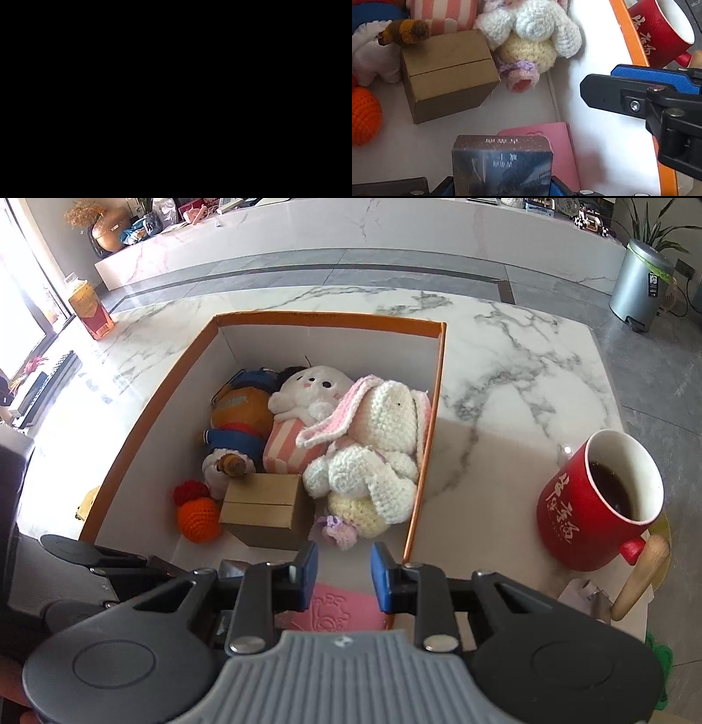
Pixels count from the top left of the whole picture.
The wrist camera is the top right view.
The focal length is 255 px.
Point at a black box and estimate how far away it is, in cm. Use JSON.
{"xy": [380, 193], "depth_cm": 14.3}
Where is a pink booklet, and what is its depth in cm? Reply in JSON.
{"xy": [559, 139], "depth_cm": 21.5}
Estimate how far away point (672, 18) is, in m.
0.261
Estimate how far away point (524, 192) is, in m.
0.124
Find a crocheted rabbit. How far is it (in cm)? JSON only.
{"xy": [530, 7], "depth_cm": 16.4}
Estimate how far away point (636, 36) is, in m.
0.146
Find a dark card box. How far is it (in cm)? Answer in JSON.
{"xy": [501, 190], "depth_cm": 12.4}
